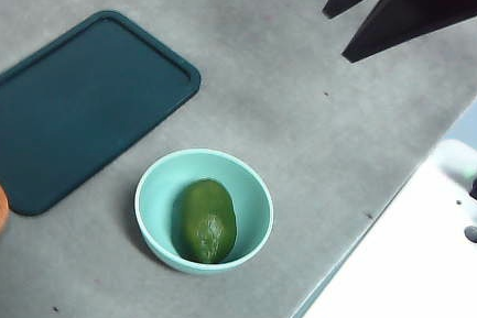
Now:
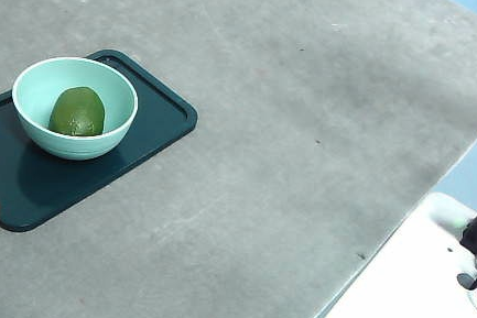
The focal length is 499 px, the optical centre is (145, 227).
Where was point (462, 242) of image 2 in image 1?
[471, 193]
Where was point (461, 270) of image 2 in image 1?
[469, 223]
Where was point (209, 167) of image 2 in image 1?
[215, 133]
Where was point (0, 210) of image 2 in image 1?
[12, 198]
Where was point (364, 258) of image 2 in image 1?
[371, 217]
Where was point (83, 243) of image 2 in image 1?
[93, 224]
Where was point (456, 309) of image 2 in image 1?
[463, 263]
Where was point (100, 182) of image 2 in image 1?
[106, 158]
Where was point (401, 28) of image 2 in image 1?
out of view
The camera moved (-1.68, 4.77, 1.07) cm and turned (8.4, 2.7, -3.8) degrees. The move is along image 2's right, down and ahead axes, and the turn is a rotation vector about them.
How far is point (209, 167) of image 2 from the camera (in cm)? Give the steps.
In image 1: (215, 133)
Lens distortion: small
Without the rotation = (215, 133) rotated by (-8.4, -2.7, 3.8) degrees = (194, 211)
Parallax in y = 211 - 167 = 44 px
Pixels from centre = 211 - 227 = -16 px
Depth = (focal length · move down - pixels from centre · move ahead) / parallax = (499 · 4.77 - (-16) · 1.07) / 44 = (2380.23 - (-17.12)) / 44 = 2397.35 / 44 = 54.5 cm
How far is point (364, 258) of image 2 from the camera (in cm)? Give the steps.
In image 1: (371, 217)
Lens distortion: small
Without the rotation = (371, 217) rotated by (-8.4, -2.7, 3.8) degrees = (343, 304)
Parallax in y = 304 - 258 = 46 px
Pixels from centre = 304 - 227 = 77 px
Depth = (focal length · move down - pixels from centre · move ahead) / parallax = (499 · 4.77 - 77 · 1.07) / 46 = (2380.23 - 82.39) / 46 = 2297.84 / 46 = 50.0 cm
